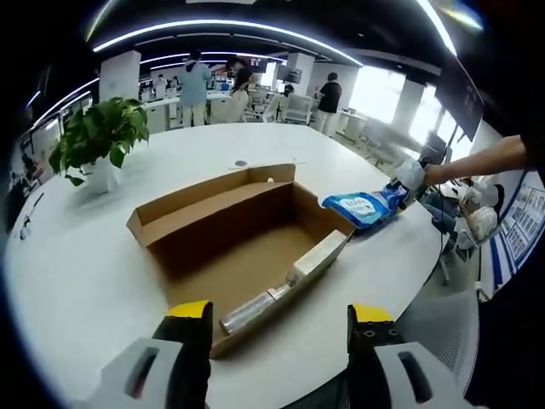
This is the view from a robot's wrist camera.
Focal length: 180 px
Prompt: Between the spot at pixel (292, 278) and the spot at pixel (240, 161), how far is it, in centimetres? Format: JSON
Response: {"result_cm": 45.4}

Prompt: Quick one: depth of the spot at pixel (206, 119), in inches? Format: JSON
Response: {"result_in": 94.5}

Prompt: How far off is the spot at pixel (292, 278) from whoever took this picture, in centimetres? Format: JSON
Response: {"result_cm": 24.9}

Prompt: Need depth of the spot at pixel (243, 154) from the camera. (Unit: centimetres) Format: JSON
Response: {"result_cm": 61.1}

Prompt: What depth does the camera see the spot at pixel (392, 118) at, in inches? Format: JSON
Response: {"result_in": 122.8}

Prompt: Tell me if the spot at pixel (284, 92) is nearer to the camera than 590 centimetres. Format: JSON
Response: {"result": true}

